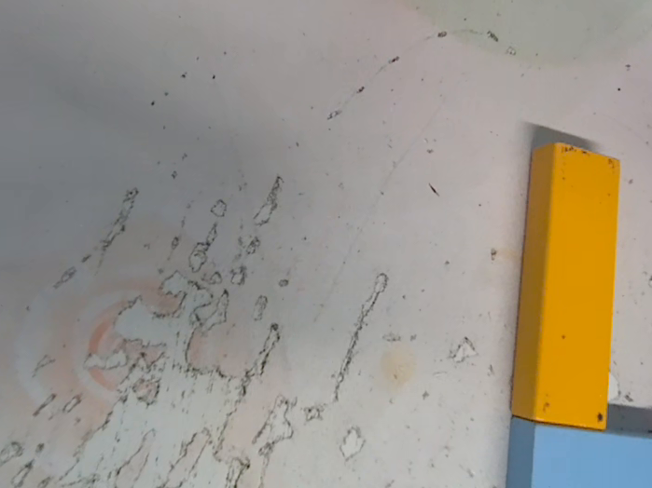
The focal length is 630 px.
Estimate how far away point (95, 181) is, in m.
0.19
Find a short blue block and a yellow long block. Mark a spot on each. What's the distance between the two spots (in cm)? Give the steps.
Short blue block: pixel (583, 476), depth: about 20.5 cm
Yellow long block: pixel (570, 220), depth: about 21.8 cm
Gap in the image plane: about 7.8 cm
Depth gap = 21.8 - 20.5 = 1.3 cm
Distance = sqrt(gap in the image plane^2 + depth gap^2) = sqrt(7.8^2 + 1.3^2) = 7.9 cm
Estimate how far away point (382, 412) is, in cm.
20.3
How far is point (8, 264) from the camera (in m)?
0.18
